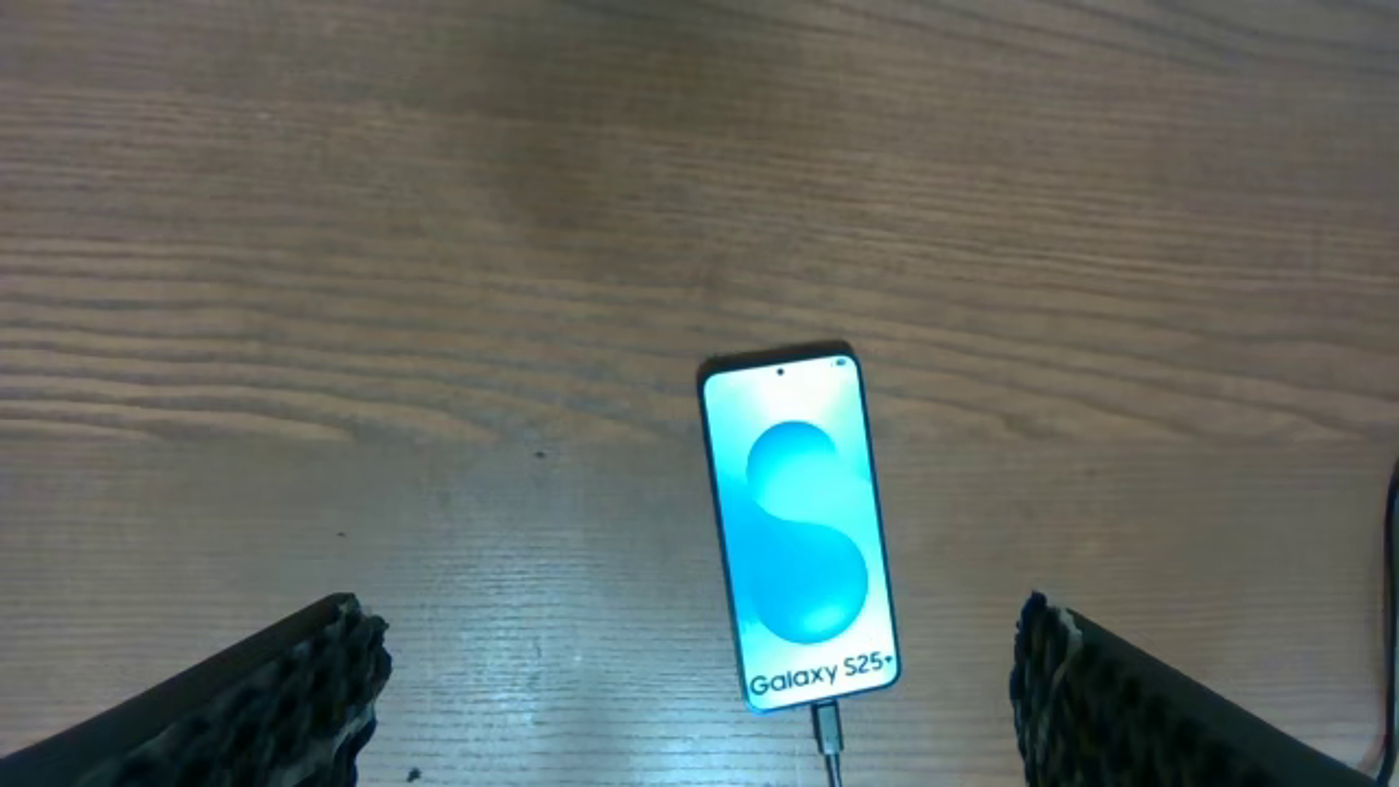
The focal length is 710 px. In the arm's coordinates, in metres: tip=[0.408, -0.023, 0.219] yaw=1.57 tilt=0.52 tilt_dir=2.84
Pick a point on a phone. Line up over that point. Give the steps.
Phone: at (794, 484)
Going straight down, the gripper lands at: (618, 486)
Error right in the image ≈ 0.078 m
Error up in the image ≈ 0.002 m
Image right, in the arm's axes = (cos(yaw), sin(yaw)) = (cos(1.57), sin(1.57)) = (0.001, 1.000)
Image up, in the arm's axes = (-sin(yaw), cos(yaw)) = (-1.000, 0.001)
Move = error right × image right + error up × image up = 0.078 × (0.001, 1.000) + 0.002 × (-1.000, 0.001) = (-0.002, 0.078) m
Goal = tip + move = (0.408, -0.023) + (-0.002, 0.078) = (0.406, 0.055) m
Length of the move = √((-0.002)² + 0.078²) = 0.078 m
Lined up before moving (within 0.02 m)? 0.078 ≥ 0.02, so no
